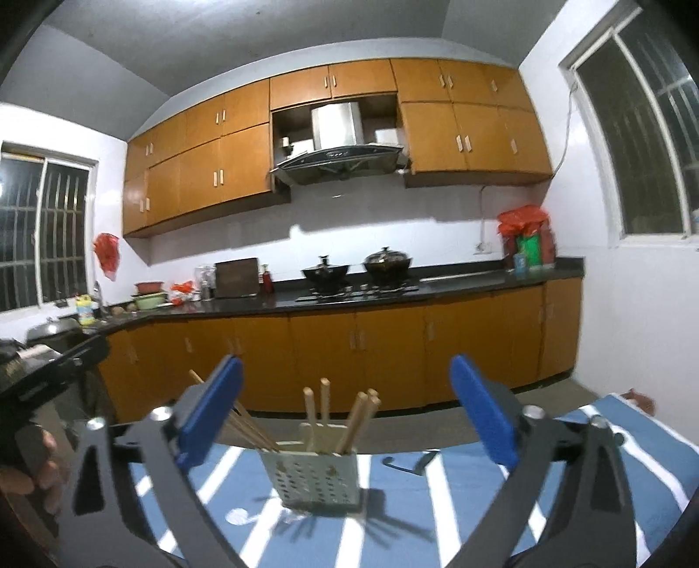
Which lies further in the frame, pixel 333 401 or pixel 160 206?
pixel 160 206

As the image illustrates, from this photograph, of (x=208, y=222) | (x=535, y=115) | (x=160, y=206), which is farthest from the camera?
(x=208, y=222)

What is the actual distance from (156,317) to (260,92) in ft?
6.20

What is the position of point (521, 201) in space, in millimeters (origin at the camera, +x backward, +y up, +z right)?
(-1854, 710, 1475)

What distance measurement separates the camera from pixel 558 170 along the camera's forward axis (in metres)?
1.39

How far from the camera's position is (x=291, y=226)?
2.07 meters

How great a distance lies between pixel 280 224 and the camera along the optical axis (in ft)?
6.83

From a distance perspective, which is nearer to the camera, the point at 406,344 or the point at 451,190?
the point at 406,344

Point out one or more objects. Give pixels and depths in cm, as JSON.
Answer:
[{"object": "dark counter", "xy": [331, 304], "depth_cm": 149.1}, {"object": "range hood", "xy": [339, 160], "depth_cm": 156.2}]

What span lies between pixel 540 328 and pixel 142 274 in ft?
11.31

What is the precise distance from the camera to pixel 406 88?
4.925ft

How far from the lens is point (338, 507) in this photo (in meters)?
0.31

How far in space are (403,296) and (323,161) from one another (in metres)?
0.97

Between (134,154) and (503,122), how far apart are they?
3233 mm

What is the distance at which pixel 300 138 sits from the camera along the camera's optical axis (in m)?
1.96

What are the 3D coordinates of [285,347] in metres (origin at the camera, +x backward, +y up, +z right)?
(-1.550, -0.376, -0.378)

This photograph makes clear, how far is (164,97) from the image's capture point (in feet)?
5.32

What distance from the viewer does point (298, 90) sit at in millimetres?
1570
